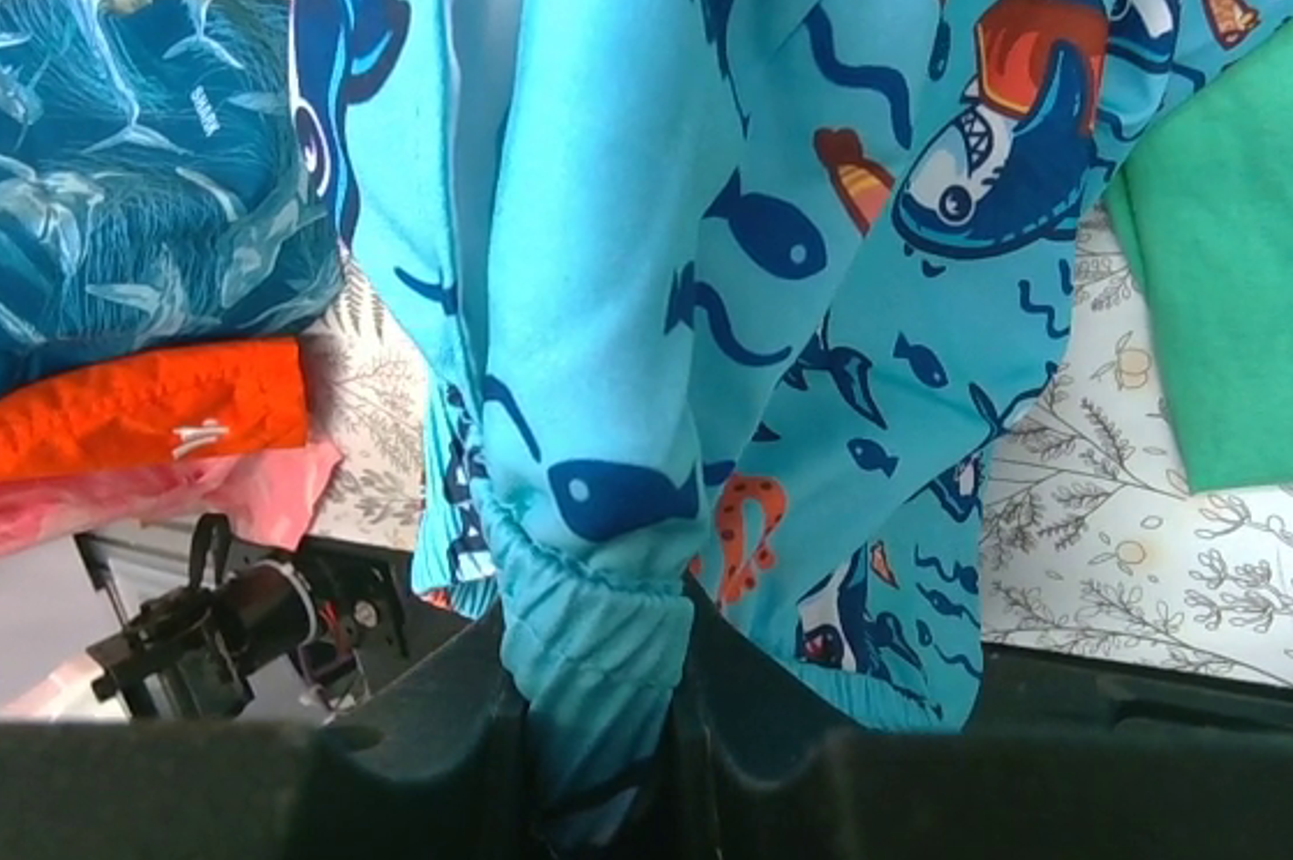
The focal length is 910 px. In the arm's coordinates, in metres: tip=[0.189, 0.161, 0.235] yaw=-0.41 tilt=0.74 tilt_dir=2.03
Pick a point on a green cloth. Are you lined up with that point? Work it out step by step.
Green cloth: at (1231, 202)
Going straight down, the gripper lands at: (827, 402)
Error right in the image ≈ 0.068 m
Error up in the image ≈ 0.039 m
Image right, in the arm's axes = (cos(yaw), sin(yaw)) = (cos(-0.41), sin(-0.41)) = (0.917, -0.399)
Image up, in the arm's axes = (-sin(yaw), cos(yaw)) = (0.399, 0.917)
Move = error right × image right + error up × image up = 0.068 × (0.917, -0.399) + 0.039 × (0.399, 0.917) = (0.078, 0.009) m
New position = tip + move = (0.189, 0.161) + (0.078, 0.009) = (0.267, 0.170) m
Length of the move = √(0.078² + 0.009²) = 0.079 m
Lined up (within 0.02 m)? 0.079 ≥ 0.02, so no
